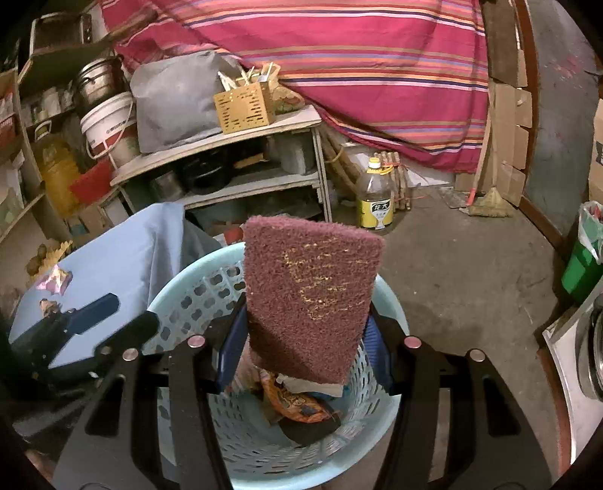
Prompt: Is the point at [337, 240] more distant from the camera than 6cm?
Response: Yes.

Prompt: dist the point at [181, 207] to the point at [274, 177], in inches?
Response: Somewhere around 15.0in.

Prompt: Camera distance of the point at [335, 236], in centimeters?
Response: 8.7cm or so.

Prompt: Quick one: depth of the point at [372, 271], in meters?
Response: Approximately 0.088m.

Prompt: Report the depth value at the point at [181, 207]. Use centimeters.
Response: Looks like 48.2cm.

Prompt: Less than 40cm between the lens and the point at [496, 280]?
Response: No.

